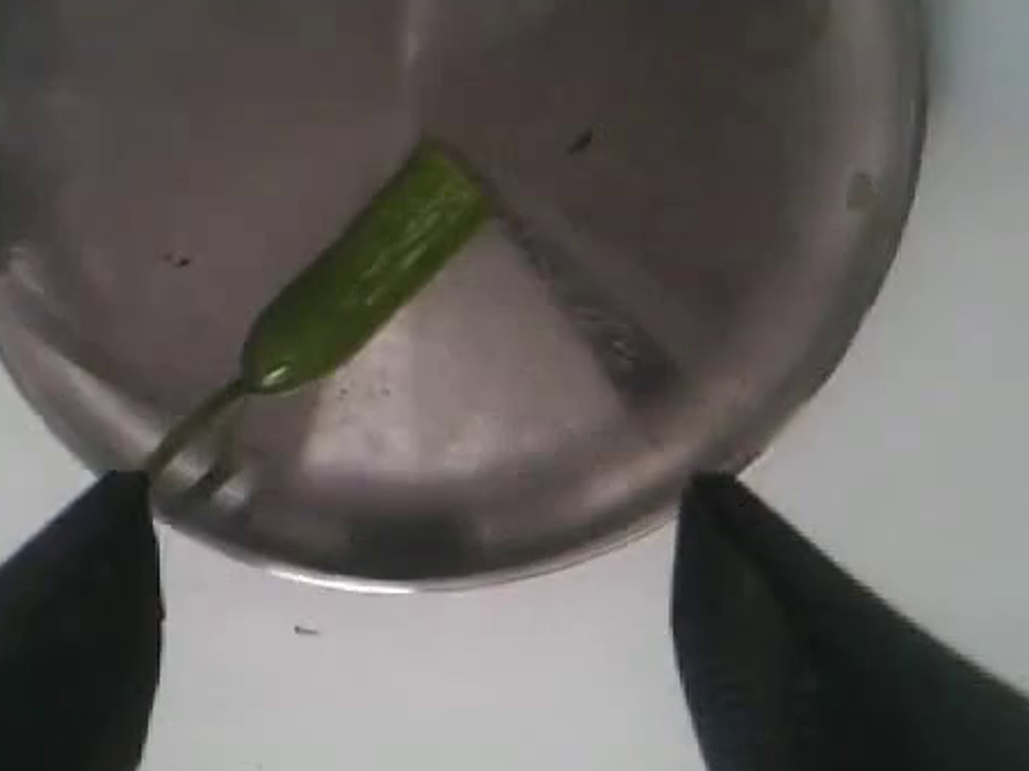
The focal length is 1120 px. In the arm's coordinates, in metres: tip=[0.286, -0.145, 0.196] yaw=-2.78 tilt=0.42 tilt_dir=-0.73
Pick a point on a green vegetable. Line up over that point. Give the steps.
Green vegetable: pixel (432, 208)
Where the gripper would land: (545, 389)
Gap right in the picture ≈ -0.027 m
Gap up in the picture ≈ 0.047 m
Picture right, in the arm's axes = (cos(yaw), sin(yaw)) = (cos(-2.78), sin(-2.78)) = (-0.935, -0.354)
Picture up, in the arm's axes = (-sin(yaw), cos(yaw)) = (0.354, -0.935)
Move = gap right · picture right + gap up · picture up = -0.027 · (-0.935, -0.354) + 0.047 · (0.354, -0.935) = (0.042, -0.034) m
New position = tip + move = (0.286, -0.145) + (0.042, -0.034) = (0.328, -0.179) m
Distance to move = √(0.042² + (-0.034)²) = 0.054 m
Lined up already (within 0.02 m)? 0.054 ≥ 0.02, so no
